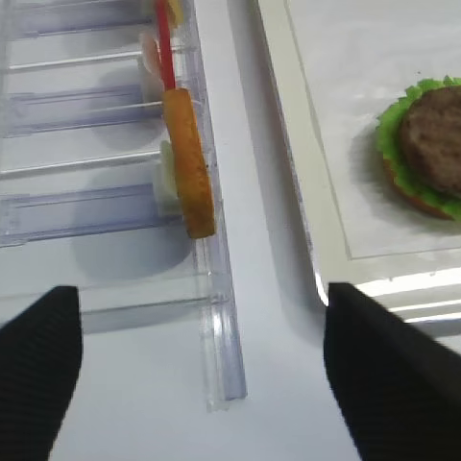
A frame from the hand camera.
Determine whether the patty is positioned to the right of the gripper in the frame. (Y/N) Y.
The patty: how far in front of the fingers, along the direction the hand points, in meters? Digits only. 0.219
